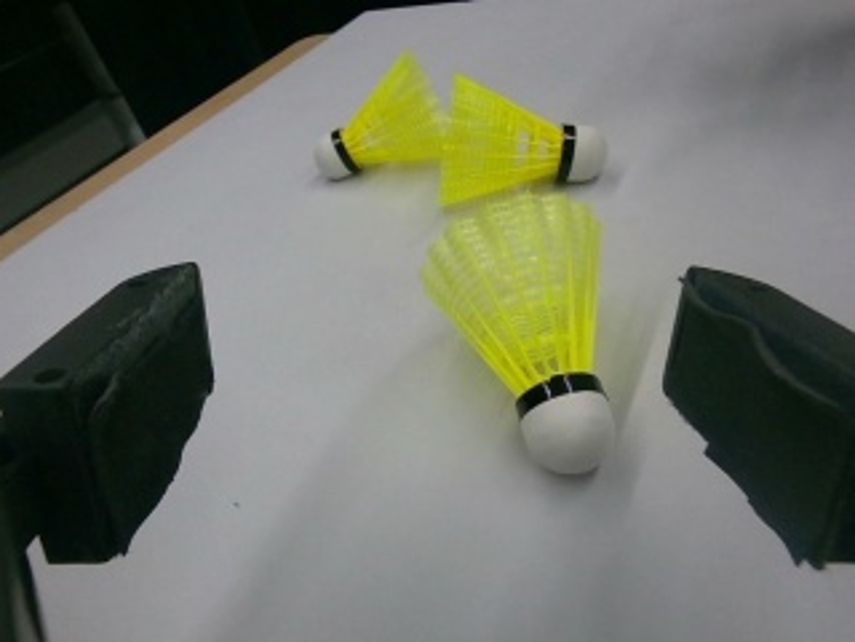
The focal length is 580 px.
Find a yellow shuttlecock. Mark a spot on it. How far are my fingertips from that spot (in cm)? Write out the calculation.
Where the fingertips would meet: at (453, 354), depth ≈ 11.2 cm
Yellow shuttlecock: at (508, 274), depth ≈ 18.3 cm
Ahead = object depth − fingertip depth = 18.3 − 11.2 = 7.1 cm
Right of the fingertips ≈ 2.5 cm
Down from the fingertips ≈ -2.1 cm
Straight-line distance = √(ahead² + right² + down²) = √(7.1² + 2.5² + (-2.1)²) = 7.8 cm
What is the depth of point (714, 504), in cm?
15.8
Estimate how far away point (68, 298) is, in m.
0.327
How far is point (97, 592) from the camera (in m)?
0.182
